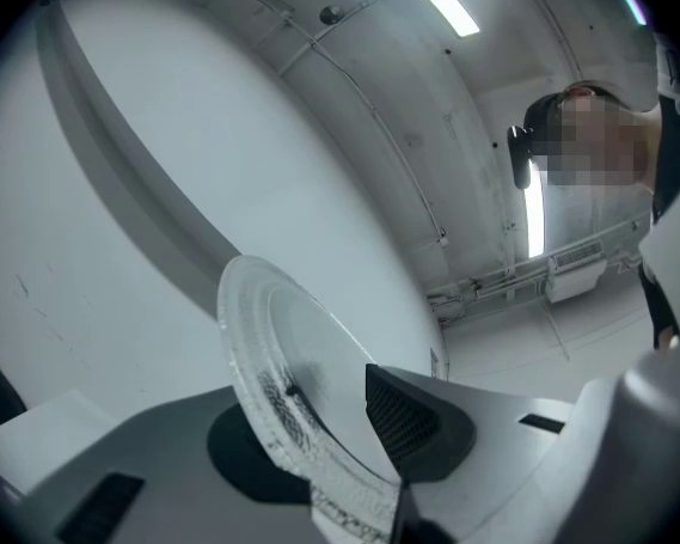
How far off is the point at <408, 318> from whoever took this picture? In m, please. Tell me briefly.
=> Close to 1.57 m.
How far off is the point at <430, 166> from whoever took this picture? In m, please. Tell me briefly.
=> Close to 1.69 m.
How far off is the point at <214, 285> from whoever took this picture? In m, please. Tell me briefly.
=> Close to 0.55 m.
